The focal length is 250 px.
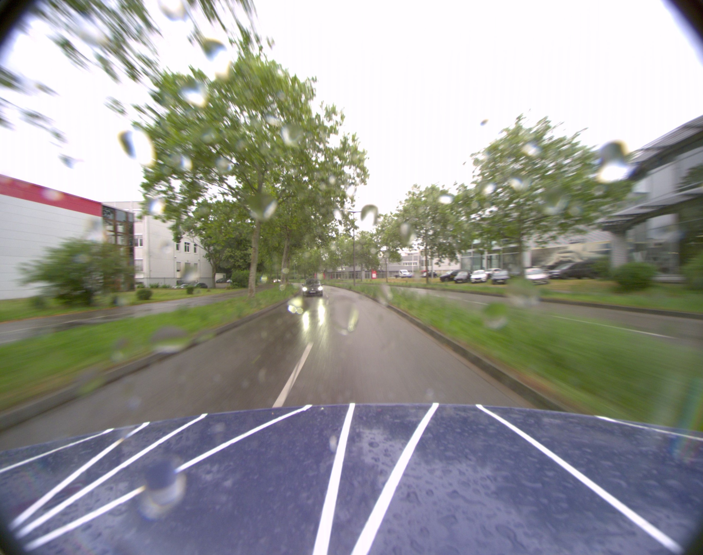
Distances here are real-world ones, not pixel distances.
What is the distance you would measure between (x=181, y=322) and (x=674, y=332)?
15.0m

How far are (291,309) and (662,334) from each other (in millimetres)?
13561

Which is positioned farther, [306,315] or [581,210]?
[581,210]

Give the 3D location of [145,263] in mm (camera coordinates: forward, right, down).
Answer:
(39213, -33001, -2733)

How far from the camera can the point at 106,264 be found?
41.4 feet

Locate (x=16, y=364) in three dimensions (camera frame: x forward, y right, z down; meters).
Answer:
(4.81, -6.55, 1.64)

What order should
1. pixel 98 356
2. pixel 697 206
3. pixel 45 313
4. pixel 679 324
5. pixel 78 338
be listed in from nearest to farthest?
1. pixel 98 356
2. pixel 78 338
3. pixel 679 324
4. pixel 45 313
5. pixel 697 206

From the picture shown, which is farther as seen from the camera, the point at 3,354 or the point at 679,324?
the point at 679,324

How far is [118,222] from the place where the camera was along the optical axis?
2597 centimetres

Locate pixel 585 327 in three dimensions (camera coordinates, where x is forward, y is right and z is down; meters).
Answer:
(7.35, 6.94, 1.41)

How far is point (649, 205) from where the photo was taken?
16.2 m

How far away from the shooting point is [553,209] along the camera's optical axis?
13.3 m

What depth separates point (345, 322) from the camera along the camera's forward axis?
30.4ft

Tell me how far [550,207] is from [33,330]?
22.1 meters

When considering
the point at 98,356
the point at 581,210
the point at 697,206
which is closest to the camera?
the point at 98,356

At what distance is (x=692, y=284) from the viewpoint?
11727 millimetres

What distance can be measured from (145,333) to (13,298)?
21416mm

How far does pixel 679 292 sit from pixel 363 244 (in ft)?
162

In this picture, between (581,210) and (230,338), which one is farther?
(581,210)

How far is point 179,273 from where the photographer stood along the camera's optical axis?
45867 millimetres

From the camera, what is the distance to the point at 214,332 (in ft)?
25.2

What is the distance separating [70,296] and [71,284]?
2.39 feet

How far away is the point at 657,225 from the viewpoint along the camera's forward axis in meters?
19.8
